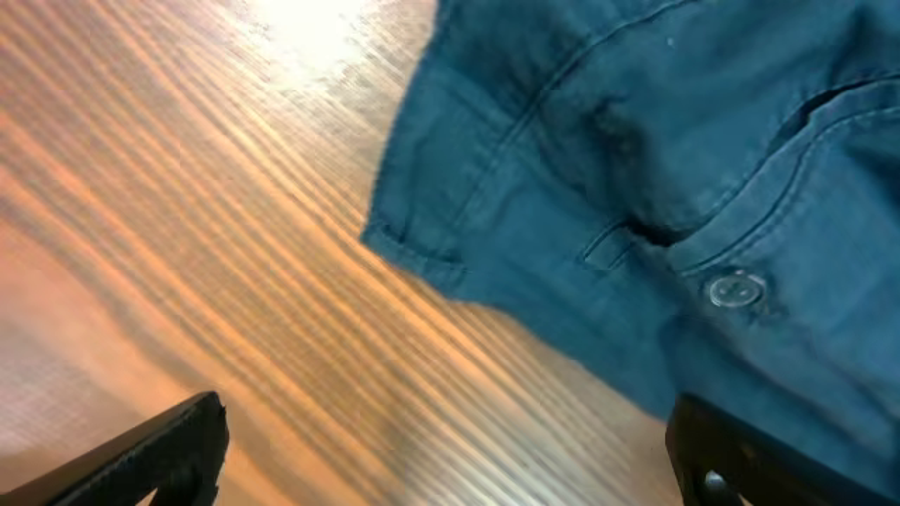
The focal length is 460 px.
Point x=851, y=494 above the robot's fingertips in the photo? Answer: No
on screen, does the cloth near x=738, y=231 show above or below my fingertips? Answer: Above
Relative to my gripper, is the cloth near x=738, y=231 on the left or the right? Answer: Right
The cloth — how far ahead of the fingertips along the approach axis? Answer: 7.0 cm
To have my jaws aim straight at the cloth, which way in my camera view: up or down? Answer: Up
